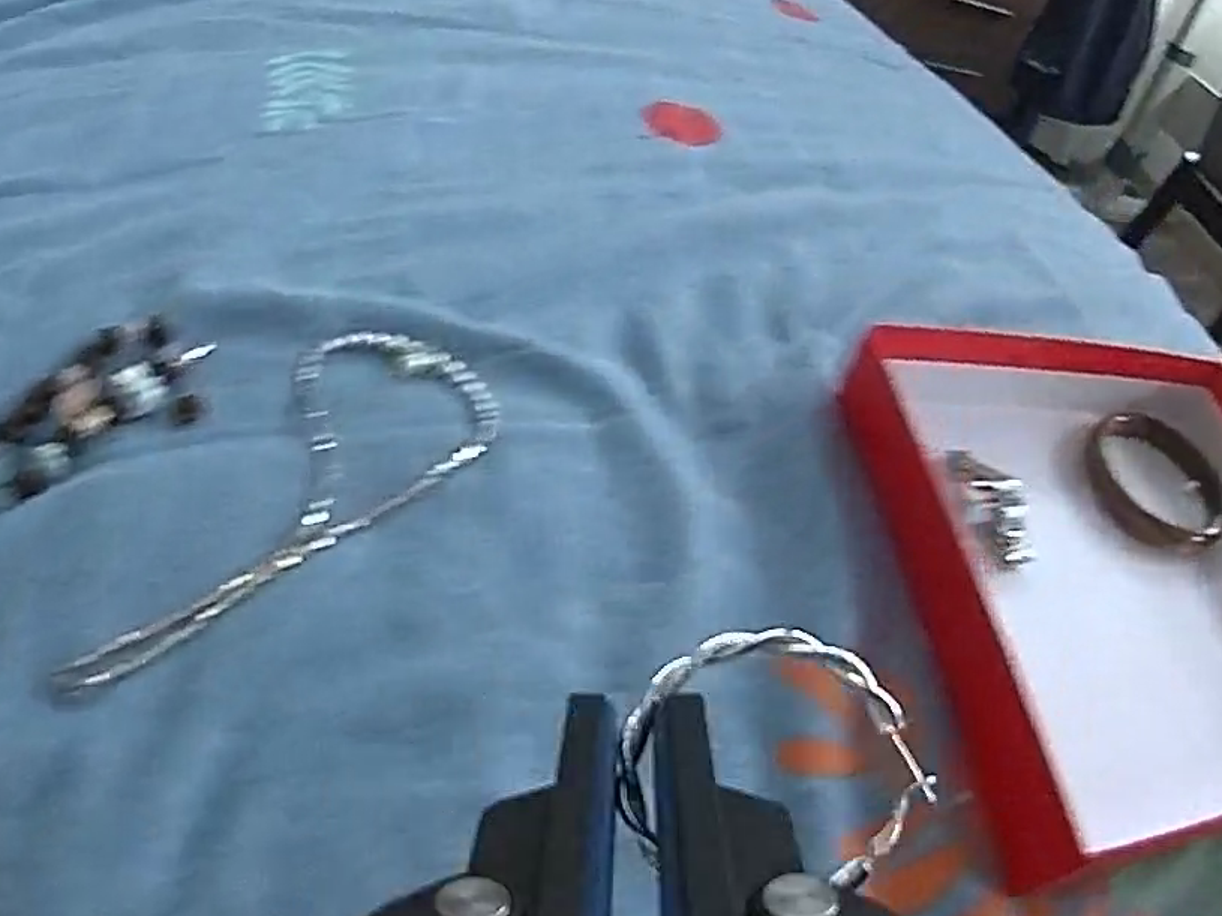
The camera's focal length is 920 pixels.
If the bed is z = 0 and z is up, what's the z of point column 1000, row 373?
1.9 centimeters
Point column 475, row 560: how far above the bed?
0.0 centimeters
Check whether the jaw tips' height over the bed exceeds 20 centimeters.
no
